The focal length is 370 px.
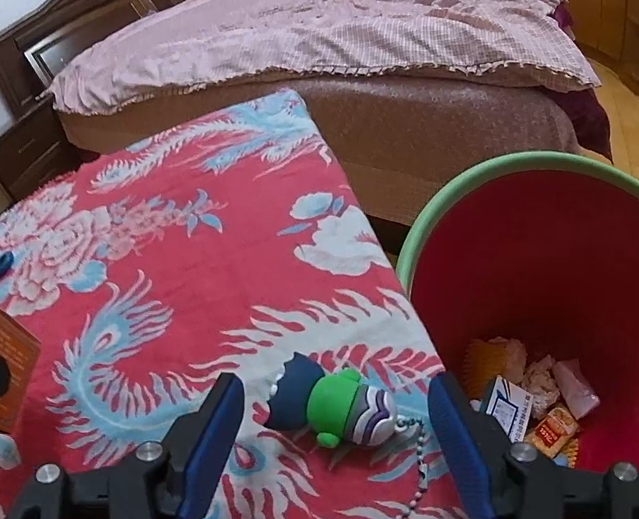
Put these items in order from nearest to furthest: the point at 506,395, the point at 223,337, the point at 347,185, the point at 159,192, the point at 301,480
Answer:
the point at 301,480, the point at 223,337, the point at 347,185, the point at 159,192, the point at 506,395

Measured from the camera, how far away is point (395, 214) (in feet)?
2.441

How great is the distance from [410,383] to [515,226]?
0.203 meters

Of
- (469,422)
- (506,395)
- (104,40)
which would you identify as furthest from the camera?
(104,40)

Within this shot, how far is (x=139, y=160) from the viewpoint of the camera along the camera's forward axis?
12.75 inches

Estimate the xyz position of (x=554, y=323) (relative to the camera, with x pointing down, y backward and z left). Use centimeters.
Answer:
(6.3, -33.3, -24.7)

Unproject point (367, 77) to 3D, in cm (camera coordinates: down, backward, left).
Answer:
(-32.9, -61.3, -8.4)

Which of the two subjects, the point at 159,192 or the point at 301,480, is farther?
the point at 159,192

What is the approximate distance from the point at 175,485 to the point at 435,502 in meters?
0.084

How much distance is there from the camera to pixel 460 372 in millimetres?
374

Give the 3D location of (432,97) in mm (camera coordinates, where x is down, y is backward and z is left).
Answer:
(-271, -558, -184)

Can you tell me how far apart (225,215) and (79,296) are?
0.112m

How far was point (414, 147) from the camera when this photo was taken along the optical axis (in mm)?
625

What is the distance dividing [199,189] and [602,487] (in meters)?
0.273

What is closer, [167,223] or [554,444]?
[167,223]

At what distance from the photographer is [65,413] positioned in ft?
0.491

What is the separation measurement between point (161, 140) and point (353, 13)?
827mm

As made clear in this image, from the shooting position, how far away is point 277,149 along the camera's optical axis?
27.3 centimetres

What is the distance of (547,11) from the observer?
0.751 metres

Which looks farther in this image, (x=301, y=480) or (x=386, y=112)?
(x=386, y=112)

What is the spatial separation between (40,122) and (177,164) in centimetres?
159.8

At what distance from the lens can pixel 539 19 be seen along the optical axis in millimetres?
500

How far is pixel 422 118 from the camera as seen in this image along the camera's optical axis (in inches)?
22.98
